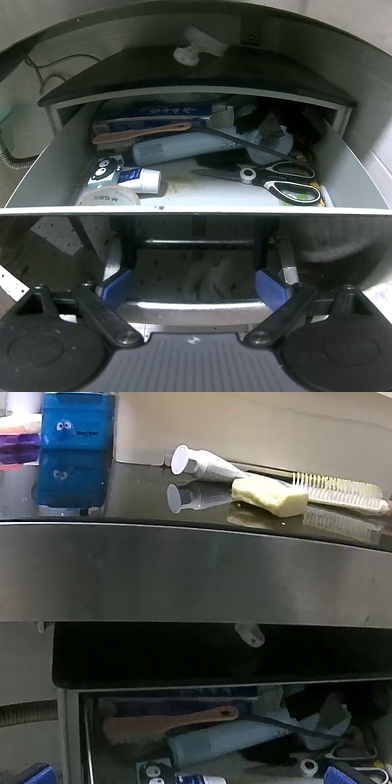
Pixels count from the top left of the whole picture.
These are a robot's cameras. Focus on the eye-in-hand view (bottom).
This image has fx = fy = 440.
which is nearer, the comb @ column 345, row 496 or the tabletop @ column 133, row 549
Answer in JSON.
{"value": "tabletop"}
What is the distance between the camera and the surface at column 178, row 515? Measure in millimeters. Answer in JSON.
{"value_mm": 298}
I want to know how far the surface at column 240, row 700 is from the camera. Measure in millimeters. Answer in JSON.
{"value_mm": 472}
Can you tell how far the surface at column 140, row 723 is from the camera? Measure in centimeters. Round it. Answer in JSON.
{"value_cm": 43}
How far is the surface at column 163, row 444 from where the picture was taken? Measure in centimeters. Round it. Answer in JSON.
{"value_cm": 47}
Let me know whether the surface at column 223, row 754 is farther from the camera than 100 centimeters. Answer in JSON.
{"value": false}
